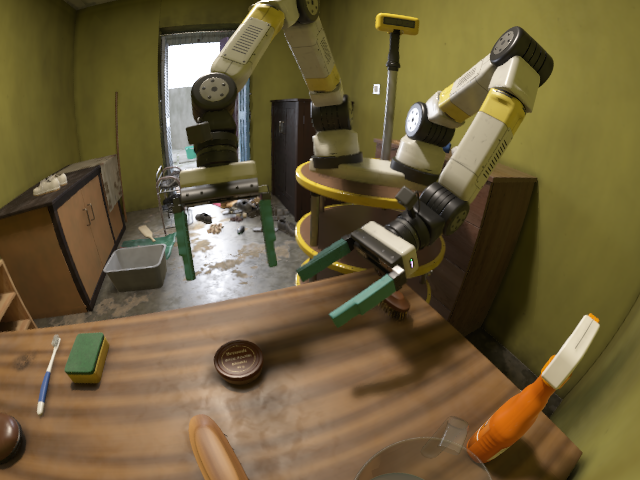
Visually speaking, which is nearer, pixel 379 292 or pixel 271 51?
pixel 379 292

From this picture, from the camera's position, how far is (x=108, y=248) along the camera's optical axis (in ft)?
6.19

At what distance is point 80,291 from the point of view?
4.237 ft

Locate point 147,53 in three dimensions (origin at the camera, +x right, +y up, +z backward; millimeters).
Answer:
(-1883, 2036, -2157)

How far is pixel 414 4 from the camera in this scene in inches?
54.75

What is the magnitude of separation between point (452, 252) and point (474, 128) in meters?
0.84

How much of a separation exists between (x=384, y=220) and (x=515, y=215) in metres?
0.64

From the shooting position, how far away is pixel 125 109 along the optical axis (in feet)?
7.67

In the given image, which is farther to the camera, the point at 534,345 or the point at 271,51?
the point at 271,51

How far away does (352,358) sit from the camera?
0.43 m

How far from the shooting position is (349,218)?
1.15 meters

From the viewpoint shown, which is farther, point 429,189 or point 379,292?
point 429,189

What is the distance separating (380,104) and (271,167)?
166.7 centimetres

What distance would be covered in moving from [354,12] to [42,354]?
9.988ft

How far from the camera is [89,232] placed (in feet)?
5.02

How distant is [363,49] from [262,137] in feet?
5.34

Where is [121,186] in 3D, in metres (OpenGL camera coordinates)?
(-2.172, 0.585, -2.483)

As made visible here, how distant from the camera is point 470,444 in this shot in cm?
26.1

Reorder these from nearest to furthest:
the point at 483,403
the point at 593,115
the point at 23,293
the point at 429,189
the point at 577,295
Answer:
the point at 483,403
the point at 429,189
the point at 593,115
the point at 577,295
the point at 23,293

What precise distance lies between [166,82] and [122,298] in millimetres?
2305

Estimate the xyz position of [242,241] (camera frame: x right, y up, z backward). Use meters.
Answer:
(-0.665, -0.013, -2.333)

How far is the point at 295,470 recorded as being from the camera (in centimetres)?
26.0

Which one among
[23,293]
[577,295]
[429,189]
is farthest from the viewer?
[23,293]
